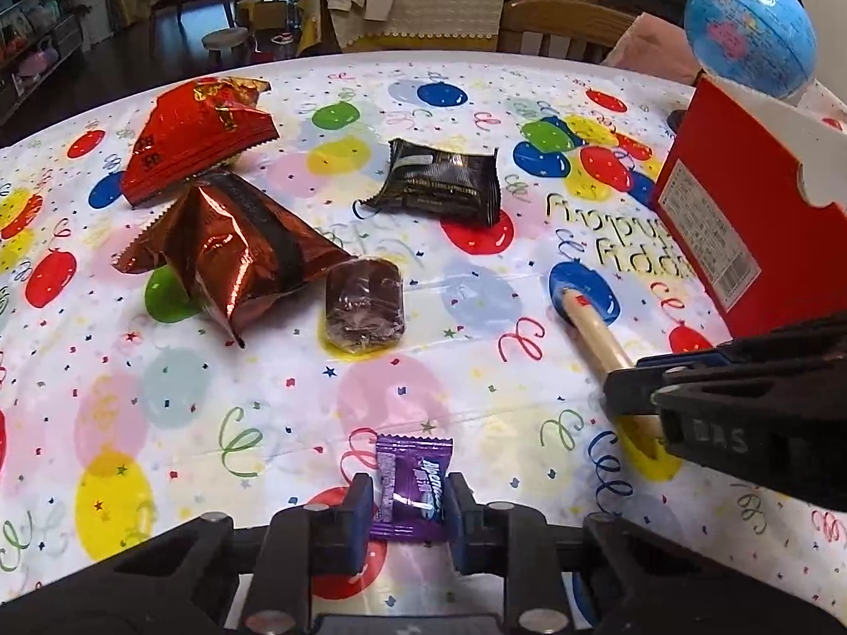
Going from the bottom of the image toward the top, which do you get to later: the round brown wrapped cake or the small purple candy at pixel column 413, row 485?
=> the round brown wrapped cake
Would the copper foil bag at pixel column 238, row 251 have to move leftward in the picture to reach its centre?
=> no
